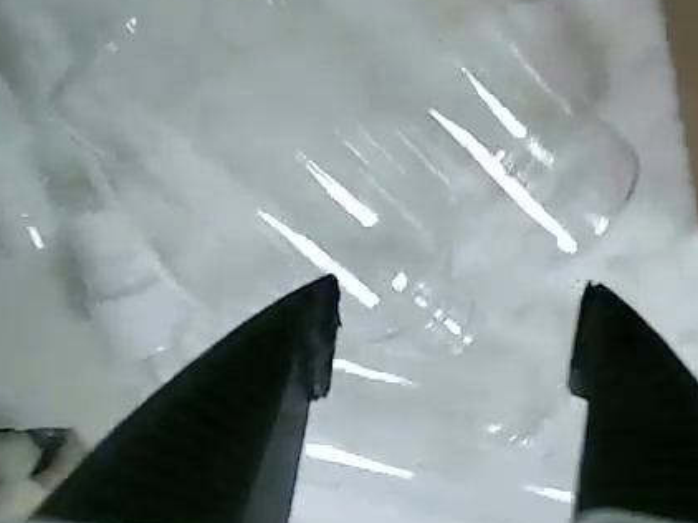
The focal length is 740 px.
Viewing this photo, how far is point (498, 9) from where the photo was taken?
0.184 meters

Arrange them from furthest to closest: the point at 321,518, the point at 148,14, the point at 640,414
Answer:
the point at 321,518 > the point at 148,14 > the point at 640,414

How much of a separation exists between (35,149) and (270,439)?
0.428ft

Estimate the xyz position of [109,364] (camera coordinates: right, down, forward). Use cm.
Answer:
(-6.8, 3.0, 22.3)

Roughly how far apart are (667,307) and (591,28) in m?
0.087

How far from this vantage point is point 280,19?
0.185 meters

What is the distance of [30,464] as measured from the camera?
22.9cm

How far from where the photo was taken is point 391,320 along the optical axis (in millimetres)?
220

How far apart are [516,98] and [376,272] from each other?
0.062m

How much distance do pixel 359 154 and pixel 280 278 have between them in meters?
0.043

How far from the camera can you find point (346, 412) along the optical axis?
232 mm

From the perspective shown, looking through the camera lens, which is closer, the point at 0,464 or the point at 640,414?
the point at 640,414

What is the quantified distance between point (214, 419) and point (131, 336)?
118 mm

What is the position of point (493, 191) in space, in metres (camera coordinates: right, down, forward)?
(0.040, -0.019, 0.203)

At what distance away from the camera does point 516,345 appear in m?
0.224

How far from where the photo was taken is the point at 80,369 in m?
0.223

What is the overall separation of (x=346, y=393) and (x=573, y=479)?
81 millimetres

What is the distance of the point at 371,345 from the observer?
0.732 ft

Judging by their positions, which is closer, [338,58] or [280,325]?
[280,325]

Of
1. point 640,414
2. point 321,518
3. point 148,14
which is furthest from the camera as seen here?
point 321,518

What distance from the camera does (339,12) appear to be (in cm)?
18.4

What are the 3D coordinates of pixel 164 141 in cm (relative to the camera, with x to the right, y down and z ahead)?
(-4.8, -3.1, 19.7)

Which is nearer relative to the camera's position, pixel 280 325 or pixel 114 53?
pixel 280 325
